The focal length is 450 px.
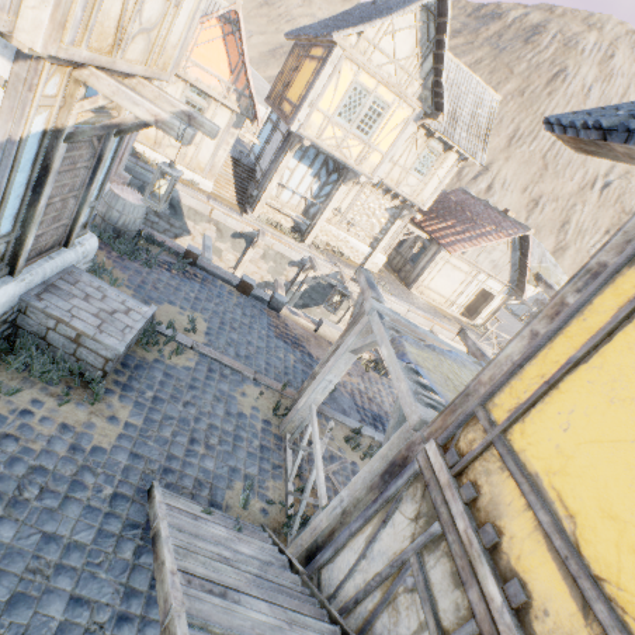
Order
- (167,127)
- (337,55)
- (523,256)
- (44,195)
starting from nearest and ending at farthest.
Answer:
(167,127) → (44,195) → (337,55) → (523,256)

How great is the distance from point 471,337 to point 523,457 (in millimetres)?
6330

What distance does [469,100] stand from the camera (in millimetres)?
21864

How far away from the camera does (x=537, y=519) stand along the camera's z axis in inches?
123

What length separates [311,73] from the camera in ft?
55.4

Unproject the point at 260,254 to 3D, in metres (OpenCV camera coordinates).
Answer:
(-2.47, -2.63, 18.82)

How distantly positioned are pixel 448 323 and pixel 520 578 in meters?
22.4

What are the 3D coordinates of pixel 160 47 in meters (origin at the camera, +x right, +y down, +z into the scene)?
(-2.25, -3.85, 6.29)

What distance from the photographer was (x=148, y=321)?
7906mm

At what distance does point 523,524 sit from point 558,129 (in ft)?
10.7

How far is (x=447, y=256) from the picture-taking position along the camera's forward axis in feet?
82.7

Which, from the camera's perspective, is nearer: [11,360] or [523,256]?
[11,360]

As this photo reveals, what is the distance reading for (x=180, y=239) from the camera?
696 inches

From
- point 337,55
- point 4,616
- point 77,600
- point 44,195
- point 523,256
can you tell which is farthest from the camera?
point 523,256

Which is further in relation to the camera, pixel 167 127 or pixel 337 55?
pixel 337 55

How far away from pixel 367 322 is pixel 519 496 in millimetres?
4245

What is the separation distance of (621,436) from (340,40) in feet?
49.8

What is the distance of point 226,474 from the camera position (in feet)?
22.0

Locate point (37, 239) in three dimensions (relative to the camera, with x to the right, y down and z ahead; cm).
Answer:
(-403, -112, 611)

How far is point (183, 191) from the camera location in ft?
54.9

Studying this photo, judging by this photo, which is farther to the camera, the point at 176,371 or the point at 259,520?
the point at 176,371

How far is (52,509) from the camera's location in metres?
4.73

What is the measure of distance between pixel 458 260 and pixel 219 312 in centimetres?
1810
